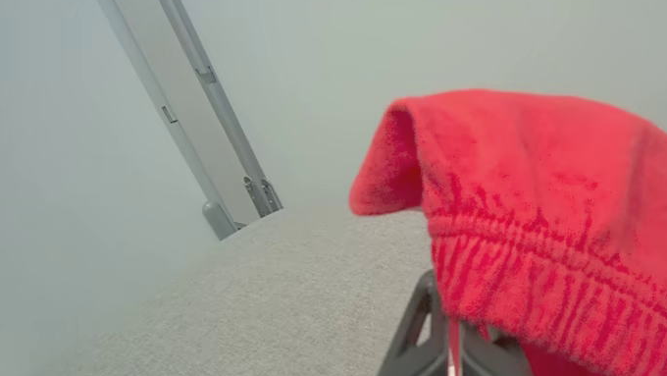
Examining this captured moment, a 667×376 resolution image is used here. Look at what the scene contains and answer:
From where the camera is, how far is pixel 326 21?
33.99 inches

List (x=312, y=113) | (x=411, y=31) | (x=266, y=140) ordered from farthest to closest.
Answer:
(x=266, y=140), (x=312, y=113), (x=411, y=31)

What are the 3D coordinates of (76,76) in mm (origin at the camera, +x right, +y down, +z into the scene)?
(-457, -198, 1006)

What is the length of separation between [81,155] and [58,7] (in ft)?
0.849

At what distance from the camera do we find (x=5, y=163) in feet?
3.093

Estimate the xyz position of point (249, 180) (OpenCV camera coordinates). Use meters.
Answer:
(-0.194, -0.014, 1.237)

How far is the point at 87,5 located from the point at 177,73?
0.624 feet

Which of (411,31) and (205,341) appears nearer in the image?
(205,341)

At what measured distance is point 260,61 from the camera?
1038 millimetres

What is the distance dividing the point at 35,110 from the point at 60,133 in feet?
0.167

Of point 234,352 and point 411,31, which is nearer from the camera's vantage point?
point 234,352

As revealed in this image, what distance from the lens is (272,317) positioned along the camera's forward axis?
38.2 centimetres

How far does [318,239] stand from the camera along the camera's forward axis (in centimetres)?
48.9

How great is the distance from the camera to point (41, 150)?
0.975 metres

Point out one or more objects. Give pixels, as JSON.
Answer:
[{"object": "gathered elastic waistband", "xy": [595, 315]}]

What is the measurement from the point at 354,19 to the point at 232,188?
0.552 m

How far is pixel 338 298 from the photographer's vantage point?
0.367 meters

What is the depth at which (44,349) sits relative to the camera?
0.985m
